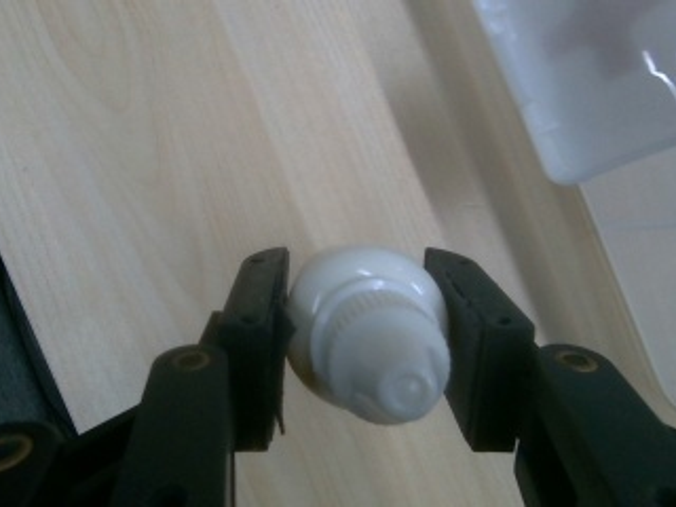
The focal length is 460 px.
camera depth of the box @ (x=615, y=87) ... 113 mm
depth to pixel (x=372, y=311) ... 74 mm
which nearer the white tube @ (x=366, y=326) or pixel (x=132, y=34) ... The white tube @ (x=366, y=326)
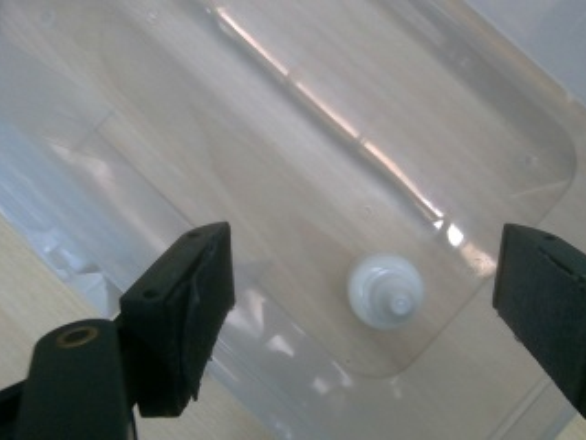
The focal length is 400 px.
camera depth of the box floor @ (x=306, y=184) ... 218 mm
depth to the small white bottle @ (x=383, y=292) ... 211 mm
which nearer pixel (x=72, y=107) or pixel (x=70, y=354) ... Pixel (x=70, y=354)
